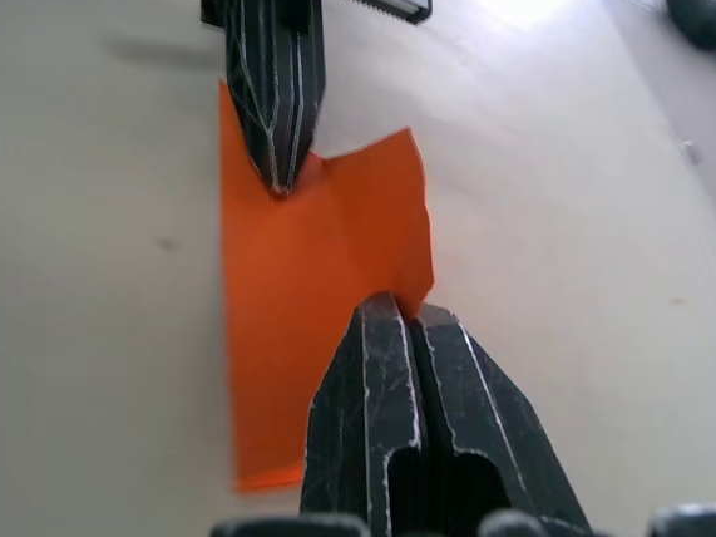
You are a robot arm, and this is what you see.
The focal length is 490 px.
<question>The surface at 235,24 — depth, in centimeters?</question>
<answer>16.0 cm</answer>
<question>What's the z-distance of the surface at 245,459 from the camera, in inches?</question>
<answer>4.7 in</answer>
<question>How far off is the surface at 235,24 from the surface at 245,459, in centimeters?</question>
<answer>13.3 cm</answer>
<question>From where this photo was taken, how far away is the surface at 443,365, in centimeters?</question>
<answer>7.1 cm</answer>
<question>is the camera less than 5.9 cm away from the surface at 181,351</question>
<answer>nope</answer>
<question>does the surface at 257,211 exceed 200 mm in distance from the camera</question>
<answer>nope</answer>
